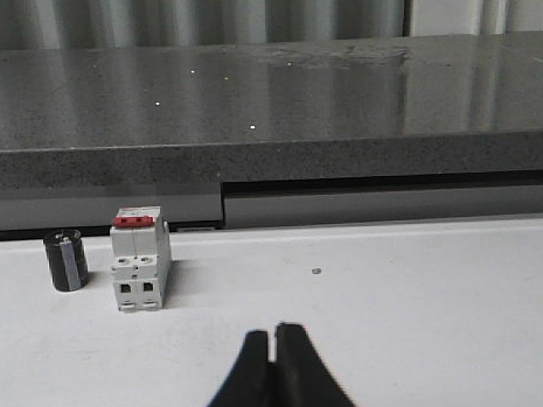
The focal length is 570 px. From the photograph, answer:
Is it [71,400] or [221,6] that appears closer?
[71,400]

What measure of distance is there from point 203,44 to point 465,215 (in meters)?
0.651

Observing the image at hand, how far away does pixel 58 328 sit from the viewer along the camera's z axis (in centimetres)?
44.2

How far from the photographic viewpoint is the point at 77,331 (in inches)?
17.18

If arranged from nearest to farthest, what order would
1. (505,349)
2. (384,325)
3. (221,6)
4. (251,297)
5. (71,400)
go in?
(71,400)
(505,349)
(384,325)
(251,297)
(221,6)

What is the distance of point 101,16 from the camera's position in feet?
3.442

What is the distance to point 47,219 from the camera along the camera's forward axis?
0.574 m

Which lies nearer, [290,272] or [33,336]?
[33,336]

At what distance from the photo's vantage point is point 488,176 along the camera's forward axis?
586mm

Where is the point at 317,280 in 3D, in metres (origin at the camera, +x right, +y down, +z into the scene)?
(0.039, 0.066, 0.489)

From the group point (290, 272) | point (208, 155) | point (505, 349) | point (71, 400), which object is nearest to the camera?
point (71, 400)

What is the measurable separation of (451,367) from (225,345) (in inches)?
6.15

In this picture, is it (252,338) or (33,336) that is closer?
(252,338)

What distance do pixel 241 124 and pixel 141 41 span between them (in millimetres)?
553

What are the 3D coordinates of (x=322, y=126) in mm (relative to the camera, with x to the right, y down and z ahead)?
(52, -78, 581)

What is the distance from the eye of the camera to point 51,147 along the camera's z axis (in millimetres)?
542

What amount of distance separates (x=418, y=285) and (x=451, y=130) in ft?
0.547

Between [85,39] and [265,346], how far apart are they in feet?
3.505

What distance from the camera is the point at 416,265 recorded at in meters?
0.507

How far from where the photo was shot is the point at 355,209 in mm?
584

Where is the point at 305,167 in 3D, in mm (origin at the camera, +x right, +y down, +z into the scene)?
(32, -35, 550)

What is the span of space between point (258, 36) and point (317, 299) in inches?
27.44

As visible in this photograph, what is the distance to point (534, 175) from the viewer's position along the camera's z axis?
0.588m
